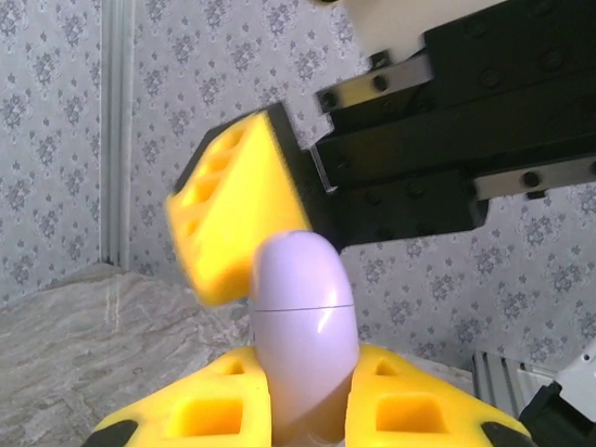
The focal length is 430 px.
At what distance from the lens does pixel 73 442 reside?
0.448m

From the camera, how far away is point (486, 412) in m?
0.064

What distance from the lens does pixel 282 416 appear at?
77 mm

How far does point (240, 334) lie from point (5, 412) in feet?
1.028

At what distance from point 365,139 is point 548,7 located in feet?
0.215

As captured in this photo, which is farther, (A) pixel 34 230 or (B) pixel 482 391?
(A) pixel 34 230

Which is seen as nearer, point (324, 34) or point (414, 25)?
point (414, 25)

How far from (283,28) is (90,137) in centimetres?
40.8

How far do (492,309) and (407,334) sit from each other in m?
0.149

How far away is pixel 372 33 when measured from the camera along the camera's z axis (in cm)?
14.4

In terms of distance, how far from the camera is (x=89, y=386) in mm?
525

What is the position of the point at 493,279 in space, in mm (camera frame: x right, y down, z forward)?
(318, 91, 688)

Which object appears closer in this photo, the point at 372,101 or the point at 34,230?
the point at 372,101

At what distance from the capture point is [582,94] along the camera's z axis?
0.116 metres

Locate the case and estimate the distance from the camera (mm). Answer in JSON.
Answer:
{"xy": [300, 336], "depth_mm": 77}

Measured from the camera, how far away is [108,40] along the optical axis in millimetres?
763

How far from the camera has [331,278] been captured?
0.083 metres

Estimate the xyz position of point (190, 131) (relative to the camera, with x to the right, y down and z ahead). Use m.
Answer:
(-0.200, -0.171, 0.790)
